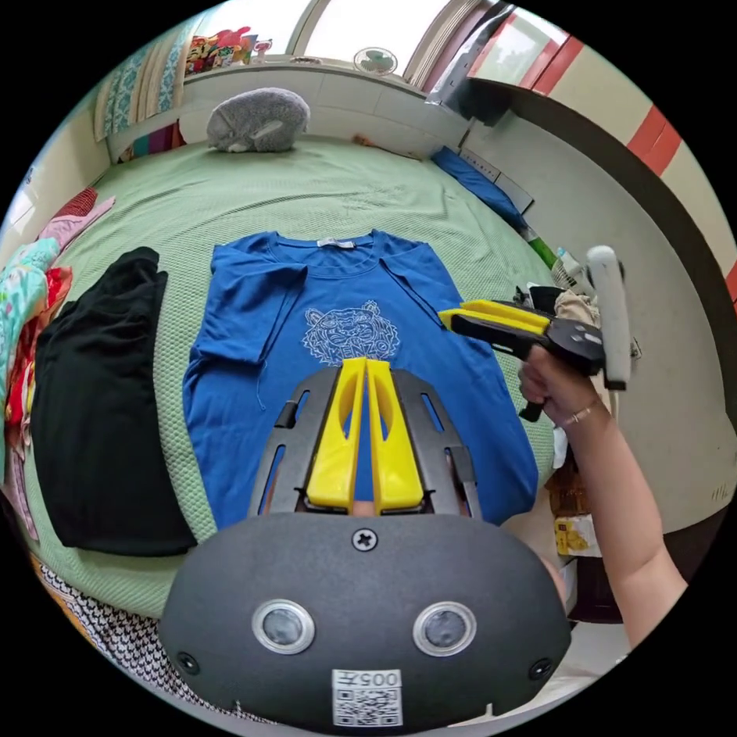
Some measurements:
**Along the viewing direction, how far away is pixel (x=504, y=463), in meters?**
about 0.264 m

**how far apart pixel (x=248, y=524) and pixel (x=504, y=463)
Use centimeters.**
about 33.0 cm

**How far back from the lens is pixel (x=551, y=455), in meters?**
about 0.304 m

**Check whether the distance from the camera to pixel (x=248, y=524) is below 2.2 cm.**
no

